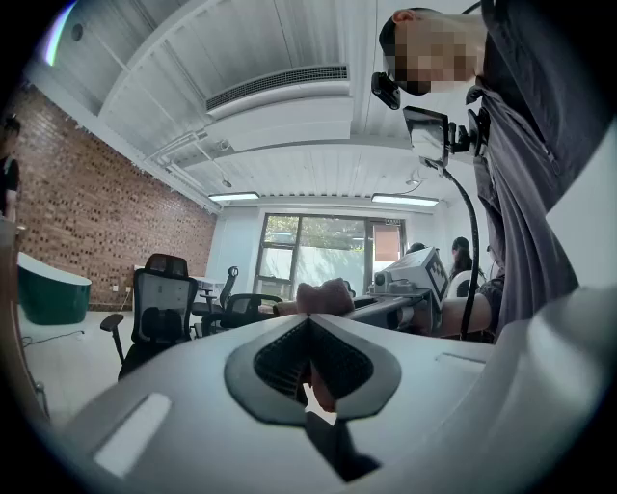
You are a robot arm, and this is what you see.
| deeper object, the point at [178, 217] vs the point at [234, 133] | the point at [178, 217] |
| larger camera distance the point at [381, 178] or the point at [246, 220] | the point at [246, 220] |
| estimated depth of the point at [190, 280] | 0.97 m |
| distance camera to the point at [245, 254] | 3.30 m |
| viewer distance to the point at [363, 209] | 3.05 m |
